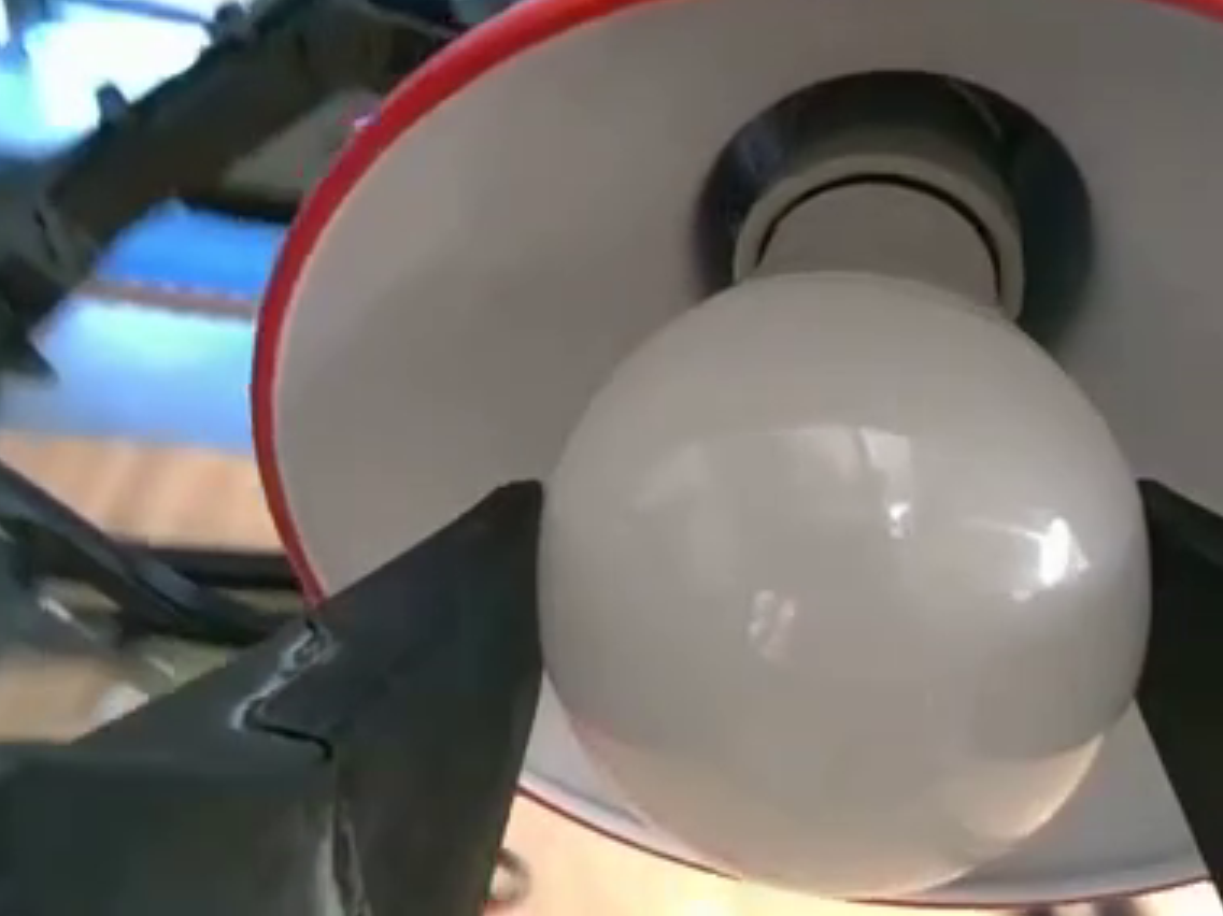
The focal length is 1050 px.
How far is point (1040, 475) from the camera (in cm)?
8.5
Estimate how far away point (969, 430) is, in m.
0.09
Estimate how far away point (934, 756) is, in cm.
8.3
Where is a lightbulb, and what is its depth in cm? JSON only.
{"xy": [840, 585], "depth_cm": 8.2}
